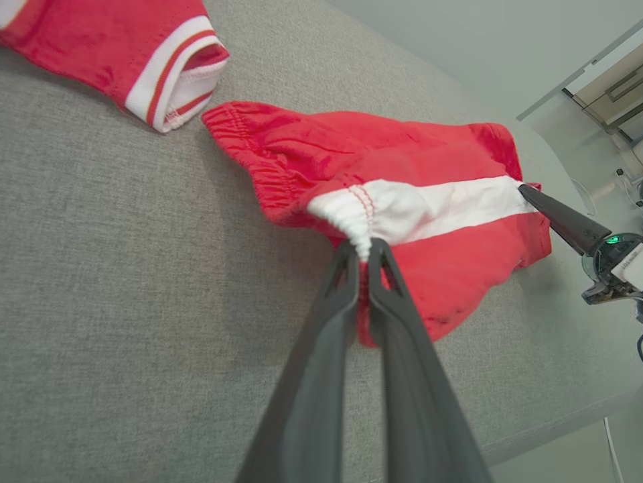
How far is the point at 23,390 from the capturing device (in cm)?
11.9

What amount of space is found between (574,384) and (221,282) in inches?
13.92

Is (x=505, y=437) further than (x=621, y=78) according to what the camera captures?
No

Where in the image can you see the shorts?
(433,202)

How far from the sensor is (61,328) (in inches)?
5.04

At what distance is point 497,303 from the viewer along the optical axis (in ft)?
0.857

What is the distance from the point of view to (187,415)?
0.141 m

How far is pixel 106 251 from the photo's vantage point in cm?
14.2

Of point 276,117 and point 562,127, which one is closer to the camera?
point 276,117

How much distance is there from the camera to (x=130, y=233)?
148 mm

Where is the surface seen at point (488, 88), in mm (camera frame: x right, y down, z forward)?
(406, -373, 745)

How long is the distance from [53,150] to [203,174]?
61mm

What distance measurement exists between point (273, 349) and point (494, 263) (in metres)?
0.148

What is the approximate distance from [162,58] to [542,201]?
0.941 feet

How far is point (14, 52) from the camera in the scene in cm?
14.9

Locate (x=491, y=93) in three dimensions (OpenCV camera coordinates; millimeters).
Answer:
(420, -366, 757)

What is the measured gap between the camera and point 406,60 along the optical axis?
379 mm
